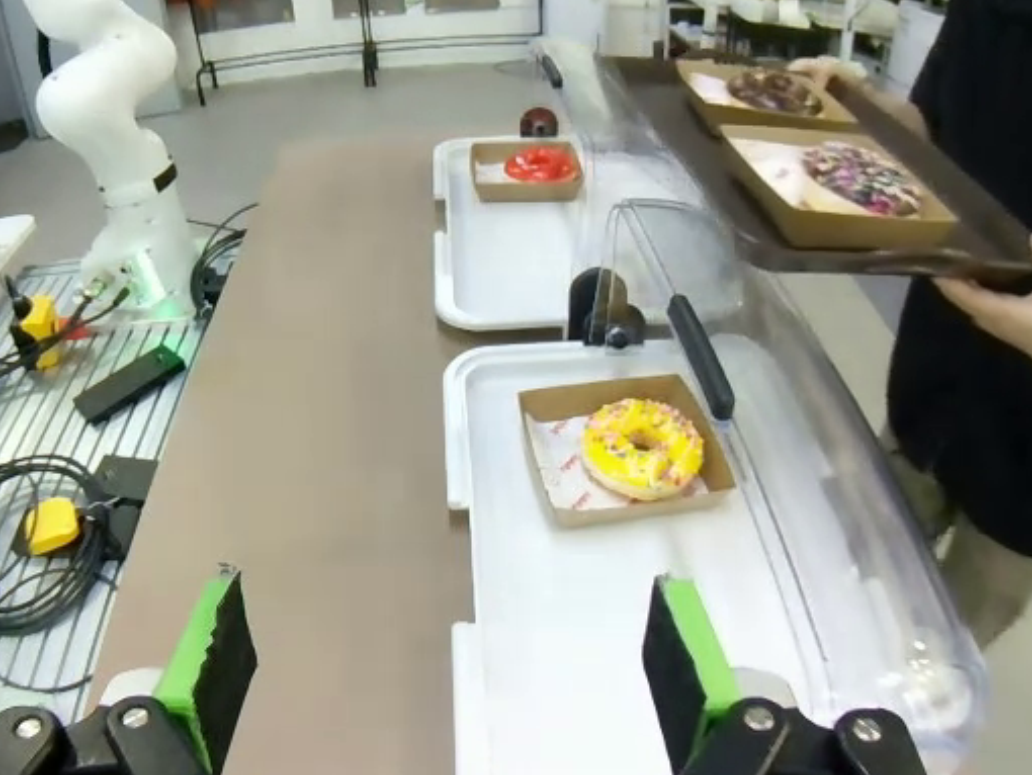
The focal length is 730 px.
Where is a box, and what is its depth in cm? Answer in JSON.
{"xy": [579, 502], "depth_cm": 52.9}
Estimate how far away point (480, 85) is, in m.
3.59
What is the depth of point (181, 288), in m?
1.05
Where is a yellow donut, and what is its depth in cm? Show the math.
Position in the image: (642, 448)
Endpoints: (583, 450), (703, 450)
Apparent size = 703 - 583 = 120 px
Real size ≈ 9.3 cm
Distance from the camera = focal length * real size / apparent size = 730 * 9.3 / 120 = 56.6 cm
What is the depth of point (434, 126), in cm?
320.2
